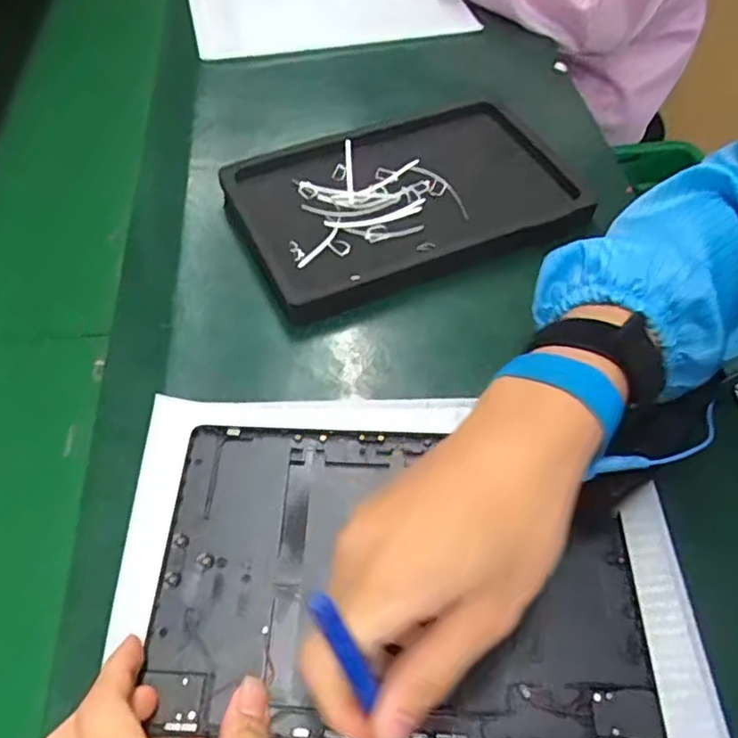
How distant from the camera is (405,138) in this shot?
0.491 metres

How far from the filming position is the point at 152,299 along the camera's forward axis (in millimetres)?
431

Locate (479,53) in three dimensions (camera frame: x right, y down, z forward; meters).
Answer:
(0.106, -0.303, 0.617)

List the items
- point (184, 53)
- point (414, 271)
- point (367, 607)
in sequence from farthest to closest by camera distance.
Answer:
1. point (184, 53)
2. point (414, 271)
3. point (367, 607)

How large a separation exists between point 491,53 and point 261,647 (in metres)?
0.570

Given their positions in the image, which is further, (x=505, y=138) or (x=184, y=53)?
(x=184, y=53)

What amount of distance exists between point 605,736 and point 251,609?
17.1 cm

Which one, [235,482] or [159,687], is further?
[235,482]

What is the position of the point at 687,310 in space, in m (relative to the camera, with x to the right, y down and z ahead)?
(0.150, -0.027, 0.301)

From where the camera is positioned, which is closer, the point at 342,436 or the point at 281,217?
the point at 342,436

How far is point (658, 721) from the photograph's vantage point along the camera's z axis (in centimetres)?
28.3

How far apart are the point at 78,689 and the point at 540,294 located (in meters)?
0.299

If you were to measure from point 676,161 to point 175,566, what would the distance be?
69.8 cm

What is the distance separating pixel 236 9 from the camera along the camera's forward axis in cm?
65.9

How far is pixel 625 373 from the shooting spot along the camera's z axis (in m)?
0.287

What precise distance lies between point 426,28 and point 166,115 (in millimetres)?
300

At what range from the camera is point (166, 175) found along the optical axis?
517 mm

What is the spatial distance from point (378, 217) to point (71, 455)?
0.254 meters

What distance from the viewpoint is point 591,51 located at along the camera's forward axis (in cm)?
63.9

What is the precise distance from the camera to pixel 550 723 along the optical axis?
28.6 centimetres

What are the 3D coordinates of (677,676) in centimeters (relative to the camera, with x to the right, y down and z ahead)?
(14.4, 14.3, 29.8)

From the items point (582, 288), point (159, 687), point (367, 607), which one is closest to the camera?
point (367, 607)

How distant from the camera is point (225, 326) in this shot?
421mm
